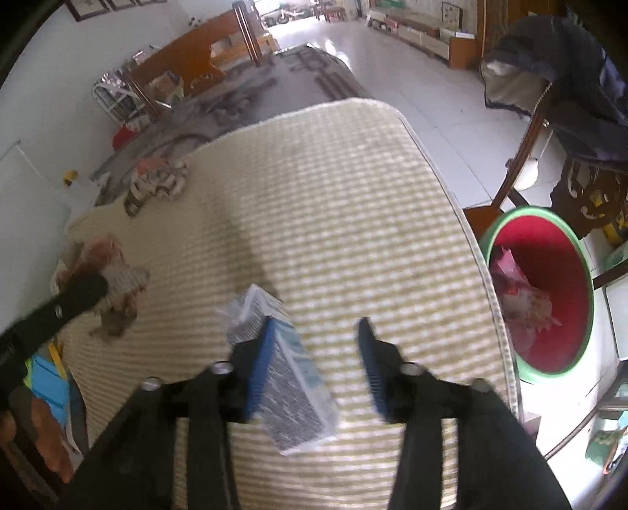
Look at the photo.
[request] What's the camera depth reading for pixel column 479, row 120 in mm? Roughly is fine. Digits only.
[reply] 1135
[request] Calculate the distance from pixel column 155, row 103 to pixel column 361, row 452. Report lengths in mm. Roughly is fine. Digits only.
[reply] 929
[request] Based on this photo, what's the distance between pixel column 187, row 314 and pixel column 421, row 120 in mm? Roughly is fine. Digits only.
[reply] 1611
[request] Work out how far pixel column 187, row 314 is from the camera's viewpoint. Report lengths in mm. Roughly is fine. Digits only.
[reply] 225
